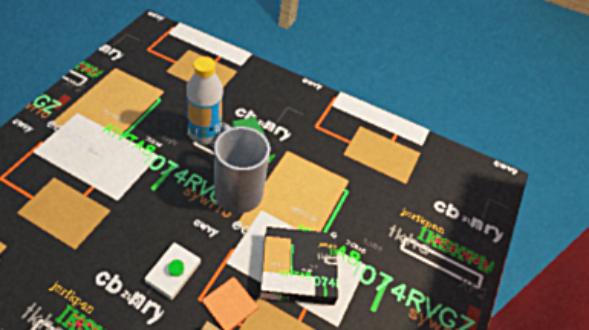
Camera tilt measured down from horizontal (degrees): 52 degrees
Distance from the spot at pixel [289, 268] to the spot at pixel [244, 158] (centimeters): 18 cm
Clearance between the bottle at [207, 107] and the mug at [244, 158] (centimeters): 3 cm
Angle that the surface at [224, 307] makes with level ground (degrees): 0 degrees
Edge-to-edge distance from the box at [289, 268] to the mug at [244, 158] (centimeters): 4 cm
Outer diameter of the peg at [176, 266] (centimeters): 2 cm
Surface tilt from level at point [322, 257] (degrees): 0 degrees
